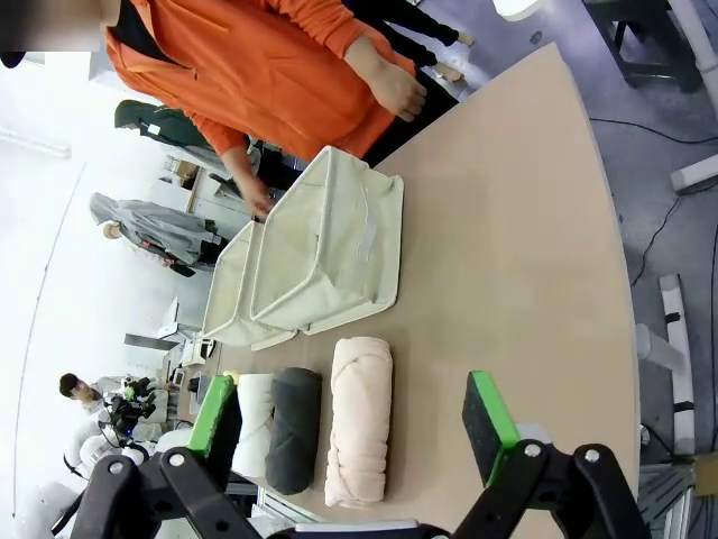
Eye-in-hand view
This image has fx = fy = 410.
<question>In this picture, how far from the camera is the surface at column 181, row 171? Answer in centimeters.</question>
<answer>Approx. 485.3 centimeters.</answer>
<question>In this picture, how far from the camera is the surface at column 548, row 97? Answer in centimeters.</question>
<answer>Approx. 41.1 centimeters.</answer>
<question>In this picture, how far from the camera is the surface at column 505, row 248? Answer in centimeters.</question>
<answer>Approx. 42.1 centimeters.</answer>
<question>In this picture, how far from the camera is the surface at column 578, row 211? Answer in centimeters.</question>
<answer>Approx. 35.2 centimeters.</answer>
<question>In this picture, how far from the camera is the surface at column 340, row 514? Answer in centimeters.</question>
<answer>Approx. 52.8 centimeters.</answer>
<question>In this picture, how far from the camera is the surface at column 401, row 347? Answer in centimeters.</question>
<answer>Approx. 52.6 centimeters.</answer>
